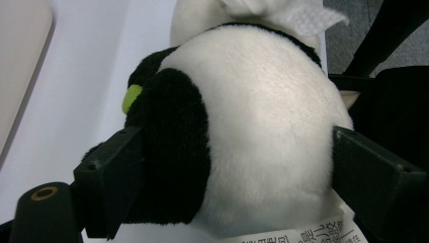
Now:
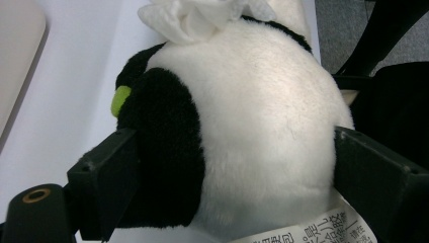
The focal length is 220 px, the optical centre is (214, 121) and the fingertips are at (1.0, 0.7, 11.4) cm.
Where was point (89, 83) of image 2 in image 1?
[97, 81]
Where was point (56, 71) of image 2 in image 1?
[63, 69]
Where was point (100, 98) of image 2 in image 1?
[108, 96]
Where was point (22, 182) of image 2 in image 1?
[28, 181]
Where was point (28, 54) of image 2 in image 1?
[35, 52]
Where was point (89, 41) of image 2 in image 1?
[97, 37]
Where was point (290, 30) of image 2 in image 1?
[301, 42]
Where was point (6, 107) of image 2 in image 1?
[13, 108]
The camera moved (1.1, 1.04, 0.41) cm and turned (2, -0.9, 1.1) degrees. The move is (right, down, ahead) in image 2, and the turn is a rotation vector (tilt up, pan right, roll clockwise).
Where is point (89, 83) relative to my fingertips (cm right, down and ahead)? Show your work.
Match in image 1: (97, 81)
Lens distortion: small
With the camera's turn undone = (97, 81) rotated by (-2, 0.9, -1.1) degrees = (101, 91)
Shift in x = 101 - 89 = 12 px
Pixels from centre = 101 - 214 = -113 px
Depth = (focal length * move right - pixels from centre * move ahead) / shift = (220 * 1.1 - (-113) * 0.41) / 12 = (242 - (-46.33)) / 12 = 288.33 / 12 = 24.0 cm
Right of the camera = (x - centre x) * depth / focal length = (89 - 214) * 24.0 / 220 = -13.6 cm
Down from the camera = (y - centre y) * depth / focal length = (83 - 121) * 24.0 / 220 = -4.1 cm
Offset = (right, down, depth) - fingertips = (-13.6, -4.1, 24.0) - (1.0, 0.7, 11.4) = (-14.6, -4.8, 12.6) cm
Would the fingertips close on that exact spot? no
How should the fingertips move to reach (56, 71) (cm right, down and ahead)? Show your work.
Match in image 1: (63, 69)
Lens distortion: small, but there's too little parallax to triangulate reliably
Estimated depth ~ 25.1 cm
Right of the camera ~ -18.3 cm
Down from the camera ~ -5.8 cm
Offset = (right, down, depth) - fingertips = (-18.3, -5.8, 25.1) - (1.0, 0.7, 11.4) = (-19.3, -6.5, 13.7) cm
Would the fingertips close on that exact spot? no
